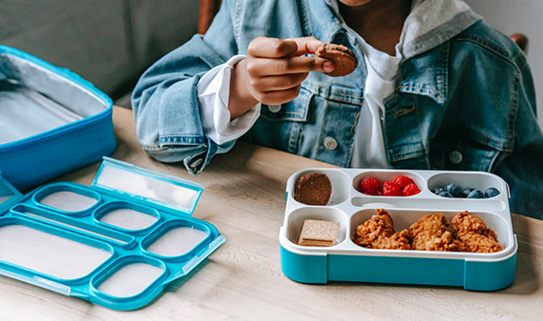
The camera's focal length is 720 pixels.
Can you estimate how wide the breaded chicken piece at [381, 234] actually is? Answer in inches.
About 1.7 inches
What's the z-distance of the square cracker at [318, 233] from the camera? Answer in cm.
About 80.7 centimetres
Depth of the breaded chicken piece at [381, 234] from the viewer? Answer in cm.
About 79.9 centimetres
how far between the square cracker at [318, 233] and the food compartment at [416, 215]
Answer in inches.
About 4.8 inches
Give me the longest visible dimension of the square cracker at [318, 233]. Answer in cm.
About 4.6 centimetres
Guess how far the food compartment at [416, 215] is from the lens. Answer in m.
About 0.838 metres
